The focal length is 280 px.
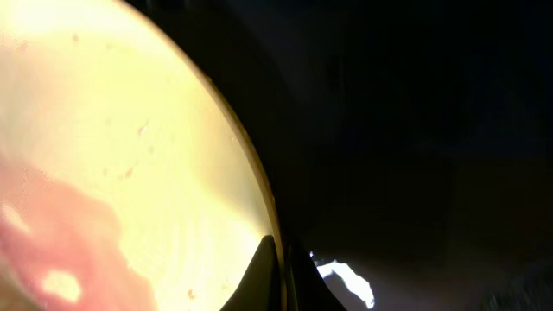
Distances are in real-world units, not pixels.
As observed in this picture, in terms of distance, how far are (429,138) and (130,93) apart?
0.103m

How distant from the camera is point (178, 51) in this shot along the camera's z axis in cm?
9.3

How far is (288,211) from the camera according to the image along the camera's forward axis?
96 mm

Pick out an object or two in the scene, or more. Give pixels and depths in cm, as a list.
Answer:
- plate [130,130]: 10.8 cm

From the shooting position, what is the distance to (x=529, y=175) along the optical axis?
0.075 meters

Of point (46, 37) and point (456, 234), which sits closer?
point (456, 234)

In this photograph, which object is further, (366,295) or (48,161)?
(48,161)

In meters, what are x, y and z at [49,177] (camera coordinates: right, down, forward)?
(-0.102, 0.011, 0.127)

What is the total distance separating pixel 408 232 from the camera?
8.8cm

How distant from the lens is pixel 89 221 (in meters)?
0.125

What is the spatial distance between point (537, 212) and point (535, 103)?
0.031 meters

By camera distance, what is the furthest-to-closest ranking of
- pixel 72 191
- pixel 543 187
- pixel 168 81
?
pixel 72 191 → pixel 168 81 → pixel 543 187

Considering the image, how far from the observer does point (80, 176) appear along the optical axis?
12.1 centimetres

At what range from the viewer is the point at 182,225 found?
0.362 ft

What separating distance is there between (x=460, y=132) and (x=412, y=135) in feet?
0.041

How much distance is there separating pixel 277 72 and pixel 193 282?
9.1 cm

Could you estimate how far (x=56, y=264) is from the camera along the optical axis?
5.43 inches

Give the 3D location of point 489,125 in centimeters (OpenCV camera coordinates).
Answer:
(5.8, -0.8, 7.5)
